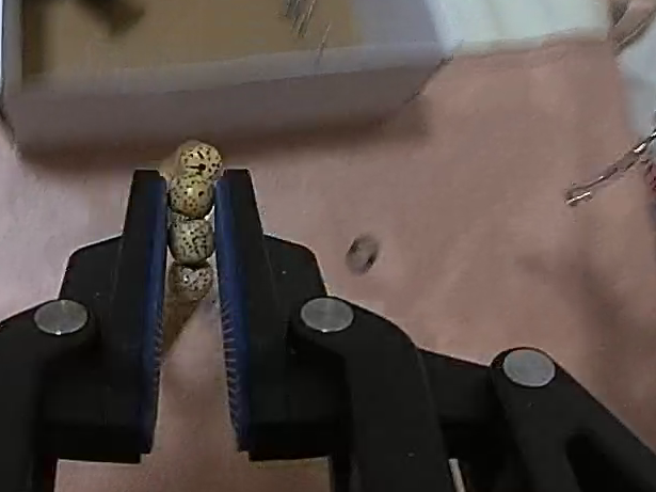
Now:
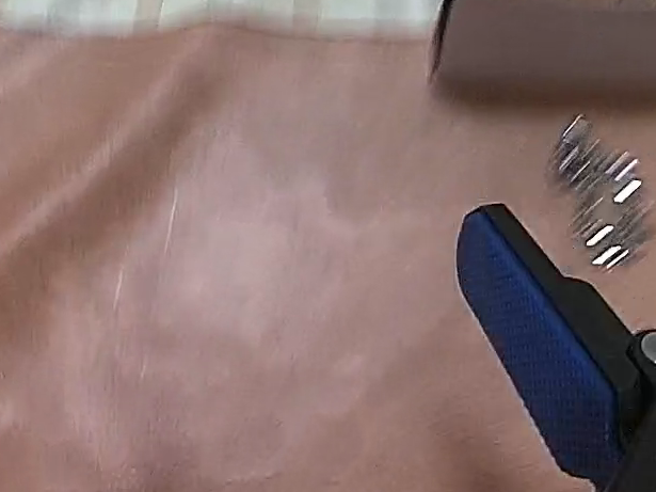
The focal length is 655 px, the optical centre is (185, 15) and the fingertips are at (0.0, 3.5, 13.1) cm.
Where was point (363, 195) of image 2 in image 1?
out of view
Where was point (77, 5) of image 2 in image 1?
out of view
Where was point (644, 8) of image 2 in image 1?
[214, 83]
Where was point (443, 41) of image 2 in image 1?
[8, 122]
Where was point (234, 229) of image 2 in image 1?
out of view
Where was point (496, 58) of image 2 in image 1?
[76, 127]
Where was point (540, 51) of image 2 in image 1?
[115, 121]
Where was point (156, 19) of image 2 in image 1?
out of view
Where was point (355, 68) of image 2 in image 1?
out of view
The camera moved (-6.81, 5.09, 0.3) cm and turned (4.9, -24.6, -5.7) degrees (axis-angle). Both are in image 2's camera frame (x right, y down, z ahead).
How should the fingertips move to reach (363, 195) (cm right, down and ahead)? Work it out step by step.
Same point in image 1: out of view, so can't triangulate
Depth by eye ≈ 25.2 cm
Right of the camera ≈ 7.2 cm
Down from the camera ≈ 7.3 cm
Offset = (right, down, depth) − fingertips = (7.2, 7.3, 25.2) − (0.0, 3.5, 13.1) = (7.2, 3.8, 12.1) cm
Between the fingers? no
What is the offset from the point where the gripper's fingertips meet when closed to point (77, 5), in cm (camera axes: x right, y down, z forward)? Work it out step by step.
Same point in image 1: out of view, so can't triangulate
Depth by eye ≈ 33.4 cm
Right of the camera = (x − centre x) × depth ÷ focal length = (77 − 185) × 33.4 ÷ 655 = -5.5 cm
Down from the camera = (y − centre y) × depth ÷ focal length = (5 − 15) × 33.4 ÷ 655 = -0.5 cm
Offset = (right, down, depth) − fingertips = (-5.5, -0.5, 33.4) − (0.0, 3.5, 13.1) = (-5.5, -4.0, 20.3) cm
Between the fingers? no
